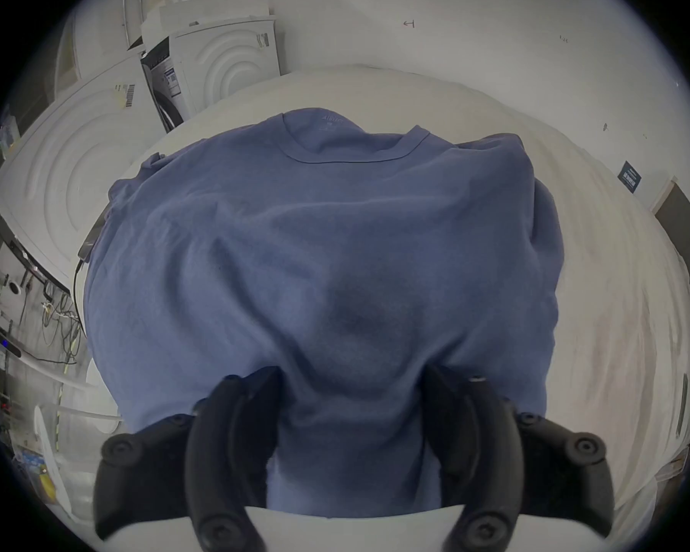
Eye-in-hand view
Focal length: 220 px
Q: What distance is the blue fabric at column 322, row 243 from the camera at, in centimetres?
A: 16.0
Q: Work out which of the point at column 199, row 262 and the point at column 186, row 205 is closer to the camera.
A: point at column 199, row 262
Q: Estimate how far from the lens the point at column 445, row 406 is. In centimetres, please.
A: 9.5
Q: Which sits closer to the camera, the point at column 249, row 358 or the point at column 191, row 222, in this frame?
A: point at column 249, row 358
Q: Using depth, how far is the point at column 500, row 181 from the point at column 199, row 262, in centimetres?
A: 29.8
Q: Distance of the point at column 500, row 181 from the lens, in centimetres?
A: 16.3
